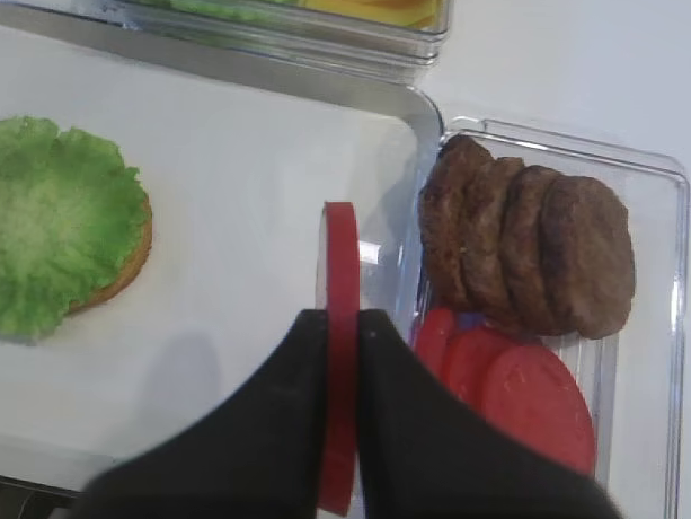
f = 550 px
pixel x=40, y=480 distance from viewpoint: 284 millimeters
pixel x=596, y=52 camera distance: 368 millimeters
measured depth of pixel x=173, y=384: 303 millimeters
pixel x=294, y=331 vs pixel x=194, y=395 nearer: pixel x=294, y=331
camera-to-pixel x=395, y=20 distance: 308 millimeters
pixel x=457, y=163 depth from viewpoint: 270 millimeters
